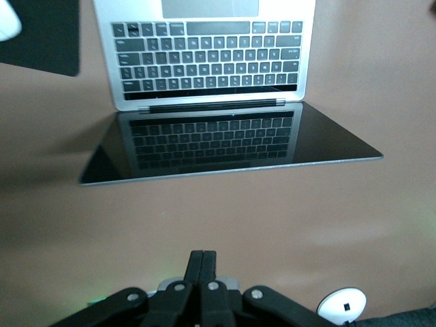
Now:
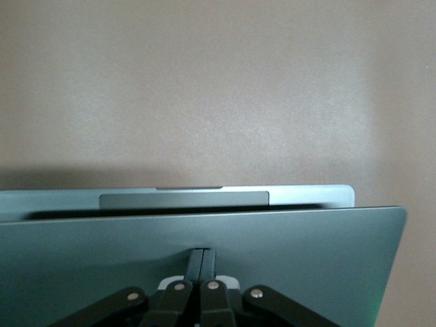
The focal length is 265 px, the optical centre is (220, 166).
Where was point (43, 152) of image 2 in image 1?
out of view
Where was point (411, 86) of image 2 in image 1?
out of view
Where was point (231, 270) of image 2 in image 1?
out of view
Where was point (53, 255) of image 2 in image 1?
out of view
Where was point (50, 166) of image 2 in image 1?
out of view
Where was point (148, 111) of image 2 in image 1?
out of view
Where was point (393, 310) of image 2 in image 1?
[340, 44]
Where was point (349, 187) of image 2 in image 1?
out of view
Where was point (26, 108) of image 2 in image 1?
out of view
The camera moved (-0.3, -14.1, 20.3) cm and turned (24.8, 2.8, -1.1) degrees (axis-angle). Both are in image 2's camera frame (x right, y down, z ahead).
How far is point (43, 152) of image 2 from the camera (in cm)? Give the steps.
Match in image 1: out of view, so can't triangulate
Estimated depth ≈ 19.3 cm
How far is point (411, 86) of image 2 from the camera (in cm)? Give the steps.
Match in image 1: out of view, so can't triangulate
Estimated depth ≈ 25.9 cm
